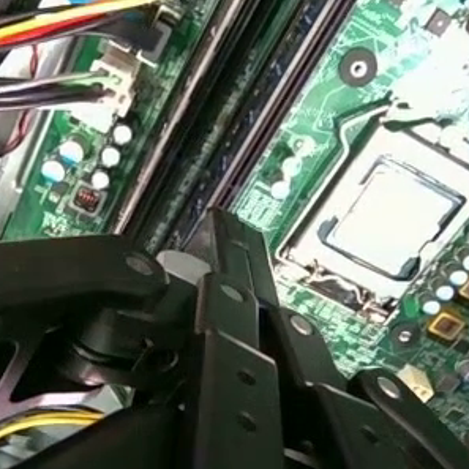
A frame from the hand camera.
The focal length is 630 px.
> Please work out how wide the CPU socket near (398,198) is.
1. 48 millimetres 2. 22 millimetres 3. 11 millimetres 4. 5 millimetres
1
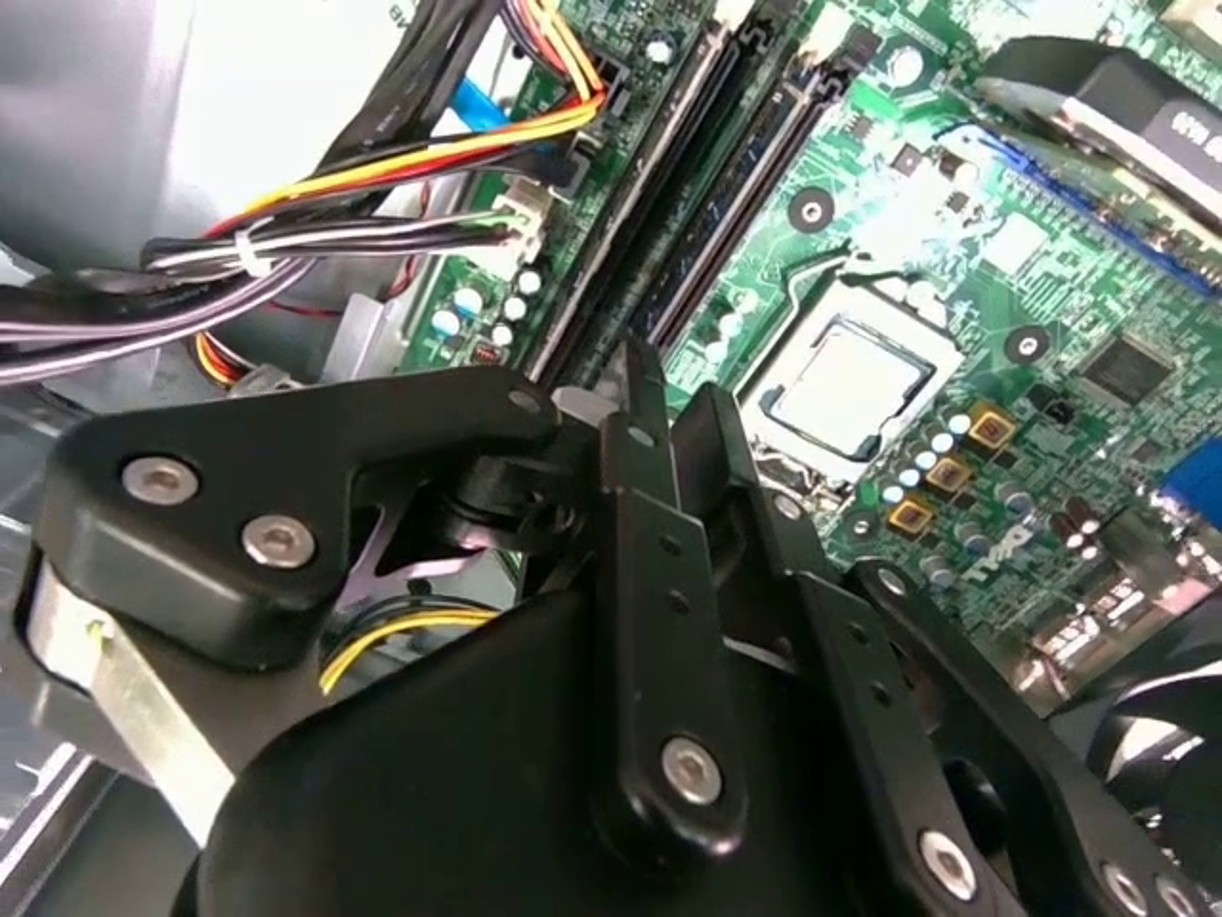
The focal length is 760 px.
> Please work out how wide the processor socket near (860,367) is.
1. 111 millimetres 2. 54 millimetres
2
